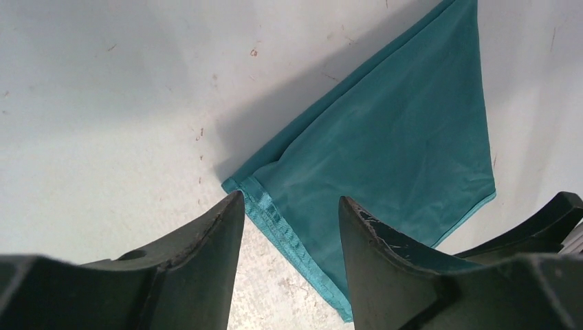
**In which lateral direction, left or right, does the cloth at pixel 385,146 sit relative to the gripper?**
right

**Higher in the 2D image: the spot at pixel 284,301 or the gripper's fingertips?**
the gripper's fingertips

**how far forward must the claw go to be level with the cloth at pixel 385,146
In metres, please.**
0.091 m

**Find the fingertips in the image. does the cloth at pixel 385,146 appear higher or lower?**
higher

